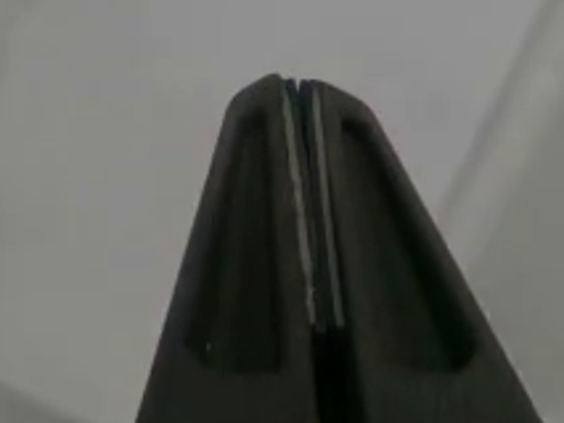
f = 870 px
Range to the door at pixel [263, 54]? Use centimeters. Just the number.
71.7
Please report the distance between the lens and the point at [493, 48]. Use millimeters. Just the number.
633
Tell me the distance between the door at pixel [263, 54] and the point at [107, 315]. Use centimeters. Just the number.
36.6
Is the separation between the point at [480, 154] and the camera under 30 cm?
No
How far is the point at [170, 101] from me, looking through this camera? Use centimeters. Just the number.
78.2
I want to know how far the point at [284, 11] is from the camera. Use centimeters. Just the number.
69.5
